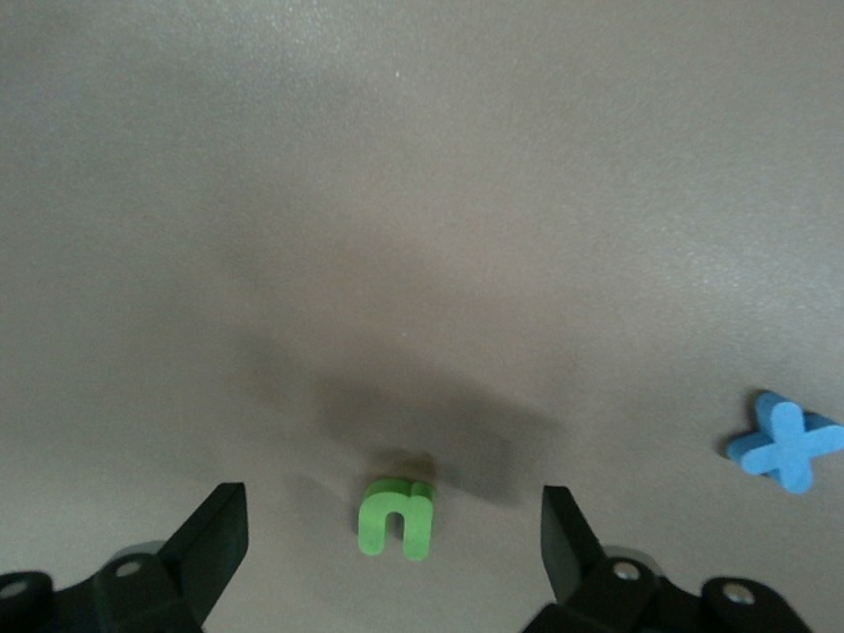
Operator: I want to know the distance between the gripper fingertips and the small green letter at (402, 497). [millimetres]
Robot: 11 millimetres
